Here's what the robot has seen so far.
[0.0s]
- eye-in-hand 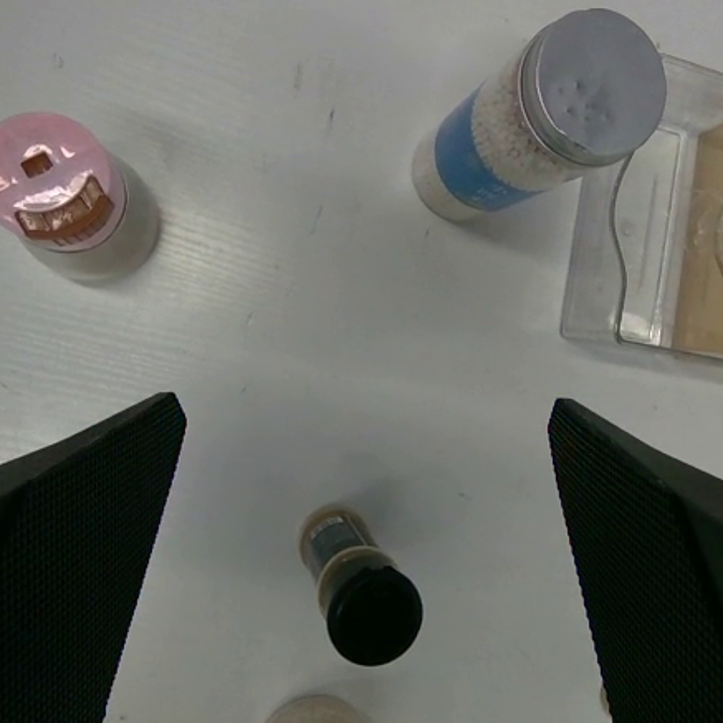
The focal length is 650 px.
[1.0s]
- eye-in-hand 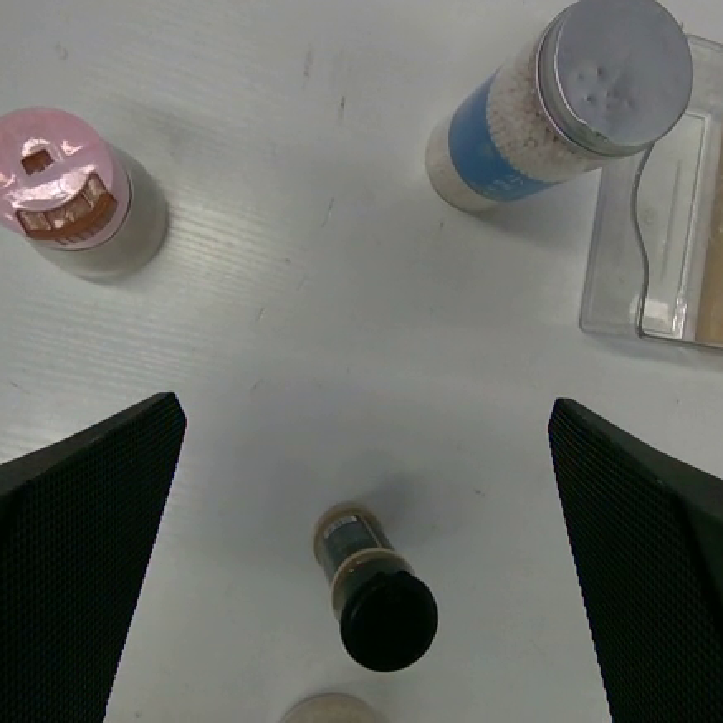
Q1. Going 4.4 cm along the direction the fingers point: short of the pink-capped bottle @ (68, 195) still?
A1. yep

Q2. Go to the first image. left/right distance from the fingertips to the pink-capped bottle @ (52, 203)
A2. It comes to 11.5 cm left.

